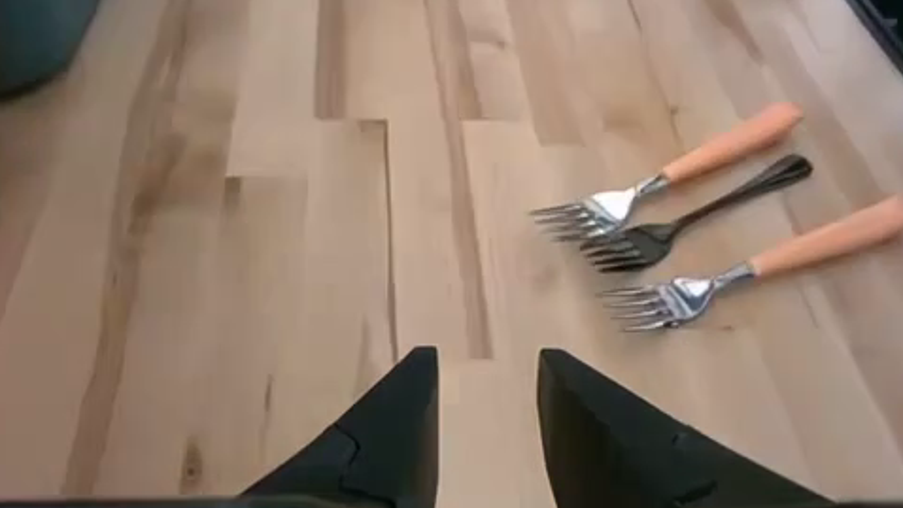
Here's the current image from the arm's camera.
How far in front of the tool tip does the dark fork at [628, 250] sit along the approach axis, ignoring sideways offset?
0.206m
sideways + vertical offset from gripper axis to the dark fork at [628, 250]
right: 0.090m and down: 0.045m
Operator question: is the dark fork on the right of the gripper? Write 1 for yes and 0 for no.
1
